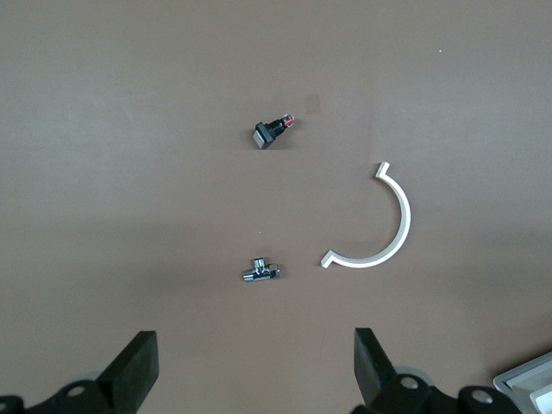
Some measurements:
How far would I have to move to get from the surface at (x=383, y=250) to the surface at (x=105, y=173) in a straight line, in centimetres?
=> 47.8
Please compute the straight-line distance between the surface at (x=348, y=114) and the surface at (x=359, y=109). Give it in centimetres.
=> 1.8
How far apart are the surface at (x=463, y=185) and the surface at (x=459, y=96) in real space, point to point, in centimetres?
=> 14.2
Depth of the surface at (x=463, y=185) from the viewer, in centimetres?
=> 53.9
